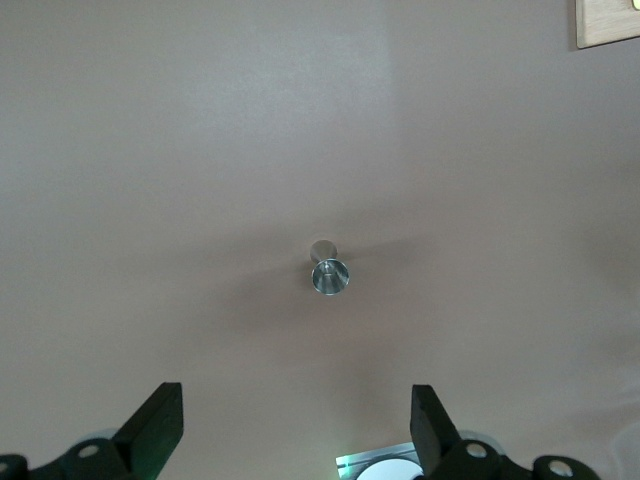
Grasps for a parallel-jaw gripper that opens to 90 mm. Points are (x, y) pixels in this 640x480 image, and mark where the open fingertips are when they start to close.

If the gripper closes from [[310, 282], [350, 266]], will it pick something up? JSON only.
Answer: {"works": true}

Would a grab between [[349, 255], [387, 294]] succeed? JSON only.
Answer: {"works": false, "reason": "slips"}

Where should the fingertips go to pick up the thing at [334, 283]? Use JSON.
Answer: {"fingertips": [[304, 277], [352, 263]]}

